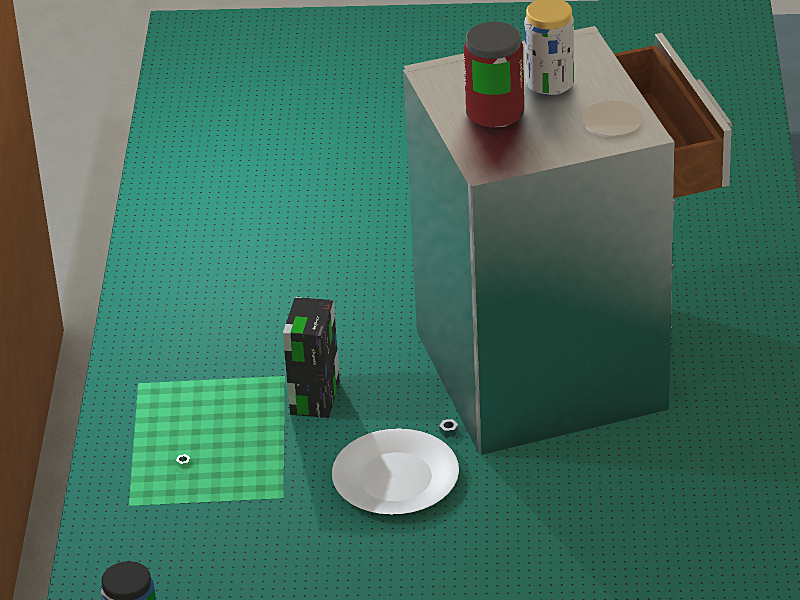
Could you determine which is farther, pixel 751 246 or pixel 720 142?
pixel 751 246

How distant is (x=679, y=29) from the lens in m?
5.223

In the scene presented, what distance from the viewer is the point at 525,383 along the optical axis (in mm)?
4248

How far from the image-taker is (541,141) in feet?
13.347

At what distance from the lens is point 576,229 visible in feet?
13.436

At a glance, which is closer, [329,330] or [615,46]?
[329,330]

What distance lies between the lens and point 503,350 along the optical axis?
13.761 feet

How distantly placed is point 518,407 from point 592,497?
182 mm

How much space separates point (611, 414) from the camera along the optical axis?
170.97 inches

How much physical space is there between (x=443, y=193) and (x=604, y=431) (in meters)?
0.483

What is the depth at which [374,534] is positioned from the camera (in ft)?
13.715

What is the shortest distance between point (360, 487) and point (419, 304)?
37.6cm

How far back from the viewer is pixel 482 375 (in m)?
4.212

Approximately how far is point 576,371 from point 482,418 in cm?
16.2

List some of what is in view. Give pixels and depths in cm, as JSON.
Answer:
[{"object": "nut", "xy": [448, 428], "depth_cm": 434.1}, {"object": "jar", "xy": [549, 47], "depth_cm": 410.0}]

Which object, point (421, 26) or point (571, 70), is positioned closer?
point (571, 70)

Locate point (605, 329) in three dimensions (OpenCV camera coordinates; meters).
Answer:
(0.314, 0.045, 4.232)

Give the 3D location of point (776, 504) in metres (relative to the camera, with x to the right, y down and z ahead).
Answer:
(0.569, 0.309, 4.193)
